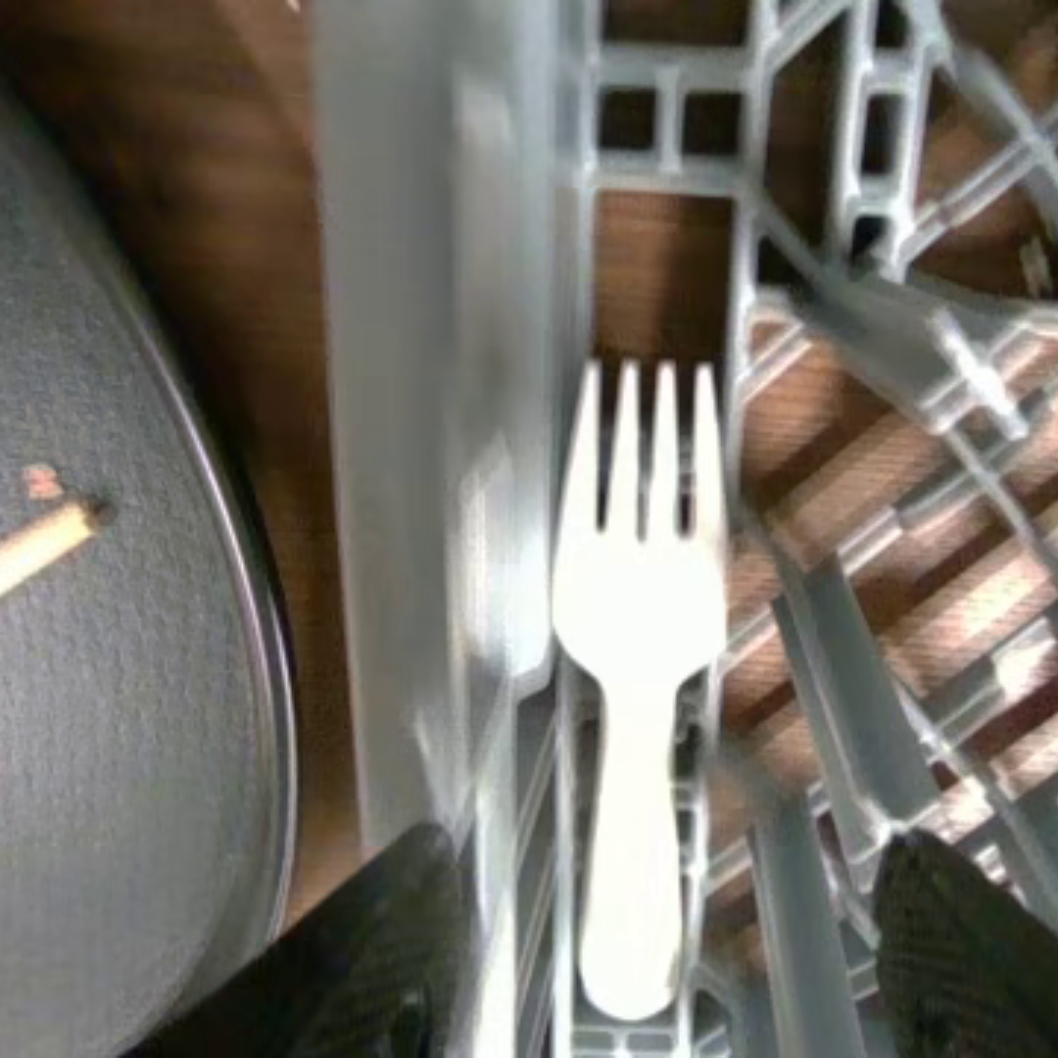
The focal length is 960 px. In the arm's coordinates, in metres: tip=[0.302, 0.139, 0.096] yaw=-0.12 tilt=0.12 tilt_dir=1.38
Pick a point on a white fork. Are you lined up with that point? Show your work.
White fork: at (636, 568)
Where the gripper would land: (668, 607)
Error right in the image ≈ -0.006 m
Error up in the image ≈ 0.006 m
Image right, in the arm's axes = (cos(yaw), sin(yaw)) = (cos(-0.12), sin(-0.12)) = (0.993, -0.120)
Image up, in the arm's axes = (-sin(yaw), cos(yaw)) = (0.120, 0.993)
Move = error right · image right + error up · image up = -0.006 · (0.993, -0.120) + 0.006 · (0.120, 0.993) = (-0.005, 0.007) m
Target = tip + move = (0.302, 0.139) + (-0.005, 0.007) = (0.297, 0.146) m
Length of the move = √((-0.005)² + 0.007²) = 0.009 m
Lined up (within 0.02 m)? 0.009 < 0.02, so yes
